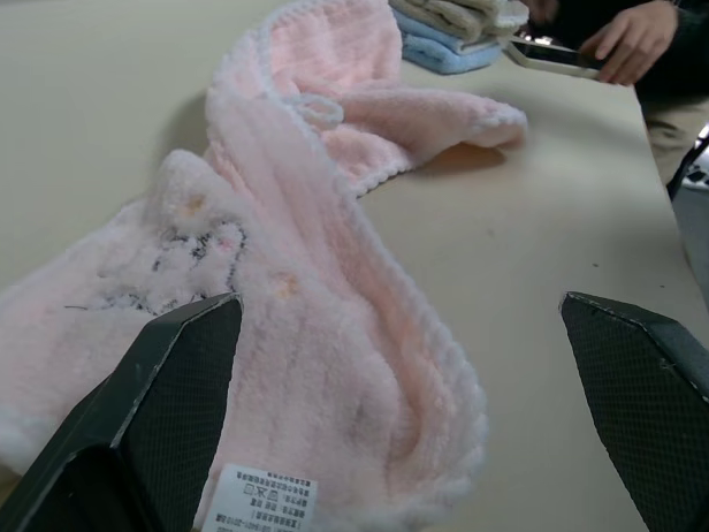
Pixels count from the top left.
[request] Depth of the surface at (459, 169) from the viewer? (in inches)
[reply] That's 11.7 inches.
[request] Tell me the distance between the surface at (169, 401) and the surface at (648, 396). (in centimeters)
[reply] Approximately 7.4 centimeters.
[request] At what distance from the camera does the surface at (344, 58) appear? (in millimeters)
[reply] About 347 millimeters.
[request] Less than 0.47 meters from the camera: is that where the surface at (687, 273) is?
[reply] yes
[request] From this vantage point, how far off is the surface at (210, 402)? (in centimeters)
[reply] That's 8.2 centimeters.
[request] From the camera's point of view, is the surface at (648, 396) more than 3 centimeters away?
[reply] yes
